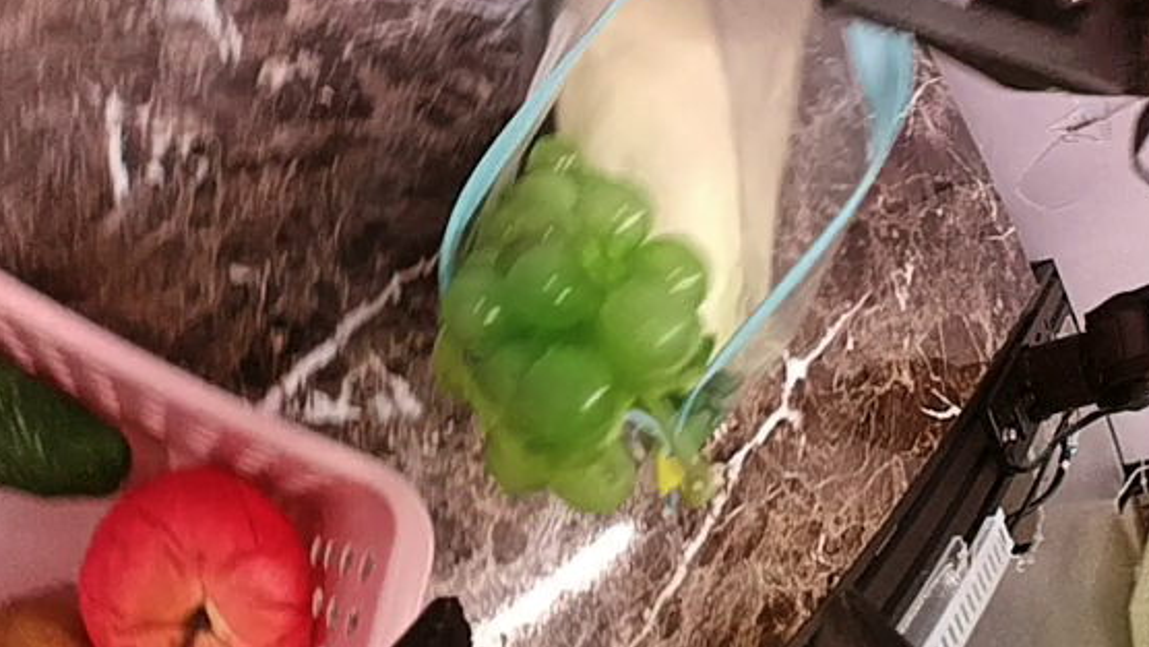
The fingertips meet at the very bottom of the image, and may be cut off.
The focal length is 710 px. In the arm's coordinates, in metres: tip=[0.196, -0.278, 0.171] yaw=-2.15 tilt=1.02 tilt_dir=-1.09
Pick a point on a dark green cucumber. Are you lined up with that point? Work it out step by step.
Dark green cucumber: pixel (50, 447)
Where the gripper would land if lowered straight down: (350, 574)
Error right in the image ≈ -0.098 m
Error up in the image ≈ 0.024 m
Image right, in the arm's axes = (cos(yaw), sin(yaw)) = (cos(-2.15), sin(-2.15)) = (-0.547, -0.837)
Image up, in the arm's axes = (-sin(yaw), cos(yaw)) = (0.837, -0.547)
Move = error right × image right + error up × image up = -0.098 × (-0.547, -0.837) + 0.024 × (0.837, -0.547) = (0.074, 0.069) m
New position = tip + move = (0.196, -0.278) + (0.074, 0.069) = (0.270, -0.209) m
Length of the move = √(0.074² + 0.069²) = 0.101 m
Lined up (within 0.02 m)? 0.101 ≥ 0.02, so no
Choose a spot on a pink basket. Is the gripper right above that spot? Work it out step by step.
Pink basket: pixel (362, 517)
Where the gripper would land if lowered straight down: (350, 574)
Error right in the image ≈ -0.015 m
Error up in the image ≈ 0.018 m
Image right, in the arm's axes = (cos(yaw), sin(yaw)) = (cos(-2.15), sin(-2.15)) = (-0.547, -0.837)
Image up, in the arm's axes = (-sin(yaw), cos(yaw)) = (0.837, -0.547)
Move = error right × image right + error up × image up = -0.015 × (-0.547, -0.837) + 0.018 × (0.837, -0.547) = (0.023, 0.003) m
New position = tip + move = (0.196, -0.278) + (0.023, 0.003) = (0.219, -0.275) m
Length of the move = √(0.023² + 0.003²) = 0.023 m
Lined up (within 0.02 m)? 0.023 ≥ 0.02, so no
